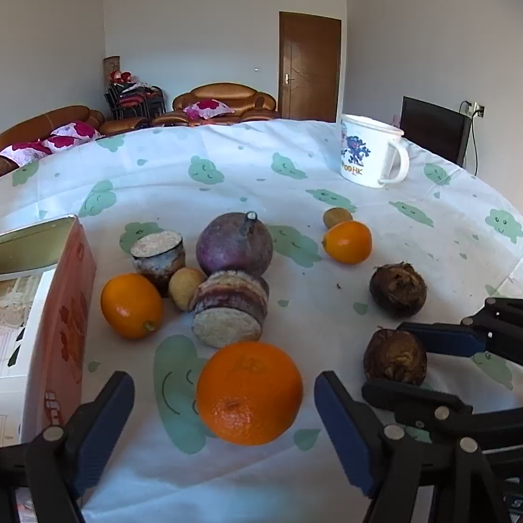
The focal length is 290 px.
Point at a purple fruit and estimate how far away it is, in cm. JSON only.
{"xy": [235, 241], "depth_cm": 16.8}
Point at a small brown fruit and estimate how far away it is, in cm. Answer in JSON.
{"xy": [395, 355], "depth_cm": 12.5}
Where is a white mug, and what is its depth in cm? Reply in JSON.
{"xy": [370, 144], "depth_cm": 30.4}
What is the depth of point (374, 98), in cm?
229.9
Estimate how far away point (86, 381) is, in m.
0.143
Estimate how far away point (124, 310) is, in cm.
14.9
